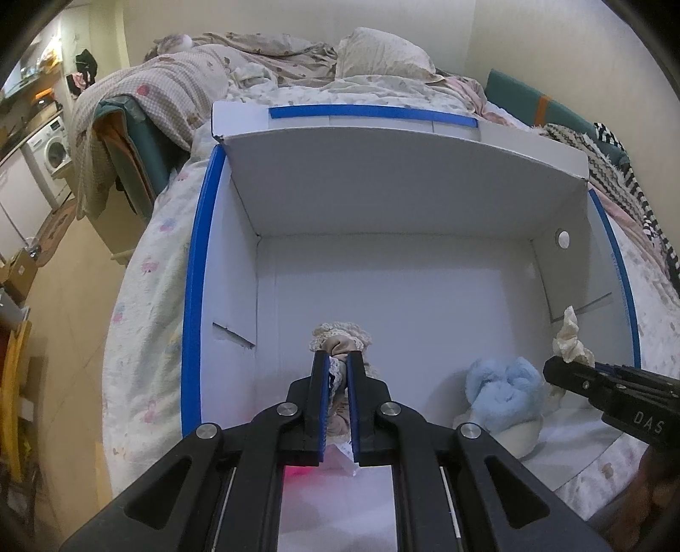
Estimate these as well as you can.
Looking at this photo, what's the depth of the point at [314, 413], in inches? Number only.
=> 2.9
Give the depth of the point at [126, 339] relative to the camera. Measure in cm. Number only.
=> 21.5
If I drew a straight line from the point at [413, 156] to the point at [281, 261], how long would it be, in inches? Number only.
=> 5.8
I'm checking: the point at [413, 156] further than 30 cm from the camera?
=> no
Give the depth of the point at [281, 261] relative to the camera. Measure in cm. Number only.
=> 24.0
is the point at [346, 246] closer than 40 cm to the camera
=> yes
